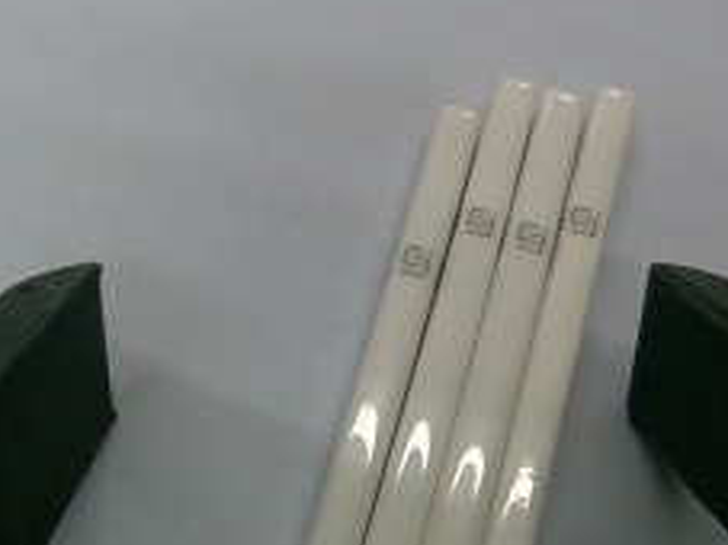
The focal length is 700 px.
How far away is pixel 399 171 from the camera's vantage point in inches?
4.84

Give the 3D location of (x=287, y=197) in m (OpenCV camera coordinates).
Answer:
(-0.013, -0.013, 0.119)

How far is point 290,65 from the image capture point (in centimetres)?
13.2

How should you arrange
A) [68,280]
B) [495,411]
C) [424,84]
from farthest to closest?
[424,84]
[495,411]
[68,280]

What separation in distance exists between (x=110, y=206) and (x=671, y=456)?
9.1cm

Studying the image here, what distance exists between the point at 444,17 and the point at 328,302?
2.64 inches

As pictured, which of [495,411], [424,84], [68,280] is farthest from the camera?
[424,84]

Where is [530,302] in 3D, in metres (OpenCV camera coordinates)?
(0.025, 0.004, 0.106)

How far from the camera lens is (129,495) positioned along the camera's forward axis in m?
0.095

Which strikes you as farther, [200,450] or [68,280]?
[200,450]

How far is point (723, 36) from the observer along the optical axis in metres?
0.143

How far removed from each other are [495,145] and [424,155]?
12 millimetres

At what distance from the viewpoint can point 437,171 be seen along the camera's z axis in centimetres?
11.5

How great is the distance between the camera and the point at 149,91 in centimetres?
12.8

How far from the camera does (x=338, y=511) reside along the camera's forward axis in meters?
0.091

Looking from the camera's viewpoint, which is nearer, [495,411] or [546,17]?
[495,411]

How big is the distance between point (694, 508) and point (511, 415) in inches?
1.11

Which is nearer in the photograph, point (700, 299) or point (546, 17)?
point (700, 299)

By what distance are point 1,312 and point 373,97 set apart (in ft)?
0.264

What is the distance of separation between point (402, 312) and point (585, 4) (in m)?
0.083

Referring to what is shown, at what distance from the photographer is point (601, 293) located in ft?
0.376

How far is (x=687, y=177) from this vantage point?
4.98 inches

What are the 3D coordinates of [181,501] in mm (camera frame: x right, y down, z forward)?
(-25, 32, 95)
